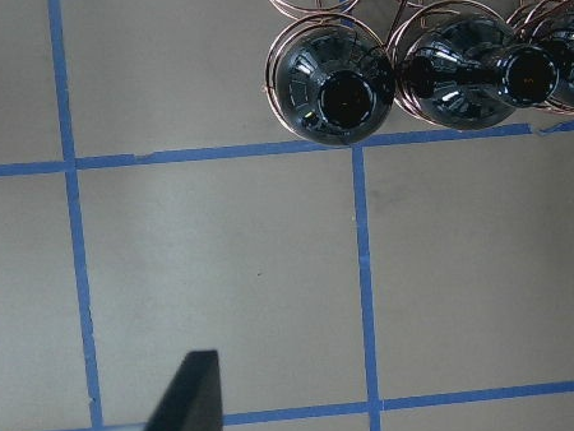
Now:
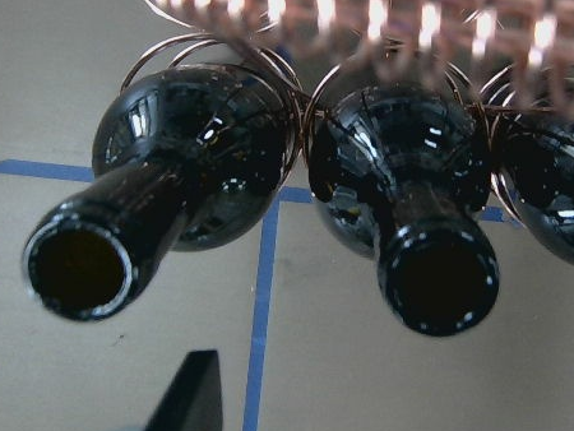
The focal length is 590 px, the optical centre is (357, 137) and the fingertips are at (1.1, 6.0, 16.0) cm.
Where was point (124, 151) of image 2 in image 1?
[305, 85]
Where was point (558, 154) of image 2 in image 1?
[567, 42]
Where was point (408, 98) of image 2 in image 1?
[465, 21]
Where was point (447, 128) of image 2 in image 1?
[497, 33]
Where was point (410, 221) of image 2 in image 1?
[500, 57]
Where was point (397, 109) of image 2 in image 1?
[460, 28]
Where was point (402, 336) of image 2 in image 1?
[473, 234]
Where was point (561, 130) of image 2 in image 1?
[566, 28]
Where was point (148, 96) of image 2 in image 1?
[302, 53]
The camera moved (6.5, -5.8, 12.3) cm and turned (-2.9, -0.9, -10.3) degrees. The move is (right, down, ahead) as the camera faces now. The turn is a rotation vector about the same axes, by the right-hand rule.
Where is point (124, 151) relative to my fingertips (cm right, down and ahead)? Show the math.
Match in image 1: (305, 85)
Lens distortion: small
Corrected for the turn = (305, 85) rotated by (2.9, 0.9, 10.3) degrees = (327, 47)
Parallax in x = 327 - 124 = 203 px
Pixels from centre = 327 - 357 = -30 px
Depth = (focal length × move right - pixels from centre × move ahead) / parallax = (590 × 6.5 - (-30) × 12.3) / 203 = (3835 - (-369)) / 203 = 4204 / 203 = 20.7 cm
Right of the camera = (x - centre x) × depth / focal length = (124 - 357) × 20.7 / 590 = -8.2 cm
Down from the camera = (y - centre y) × depth / focal length = (151 - 137) × 20.7 / 590 = 0.5 cm
Offset = (right, down, depth) - fingertips = (-8.2, 0.5, 20.7) - (1.1, 6.0, 16.0) = (-9.3, -5.5, 4.7) cm
Would the fingertips close on that exact spot? no
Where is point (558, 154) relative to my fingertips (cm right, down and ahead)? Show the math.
Match in image 1: (567, 42)
Lens distortion: small
Corrected for the turn = (567, 42) rotated by (2.9, 0.9, 10.3) degrees = (596, 51)
Parallax in y = 51 - 154 = -103 px
Pixels from centre = 51 - 137 = -86 px
Depth = (focal length × move down - pixels from centre × move ahead) / parallax = (590 × (-5.8) - (-86) × 12.3) / (-103) = (-3422 - (-1057.8)) / (-103) = -2364.2 / (-103) = 23.0 cm
Right of the camera = (x - centre x) × depth / focal length = (558 - 357) × 23.0 / 590 = 7.8 cm
Down from the camera = (y - centre y) × depth / focal length = (154 - 137) × 23.0 / 590 = 0.7 cm
Offset = (right, down, depth) - fingertips = (7.8, 0.7, 23.0) - (1.1, 6.0, 16.0) = (6.7, -5.3, 7.0) cm
Would the fingertips close on that exact spot? no
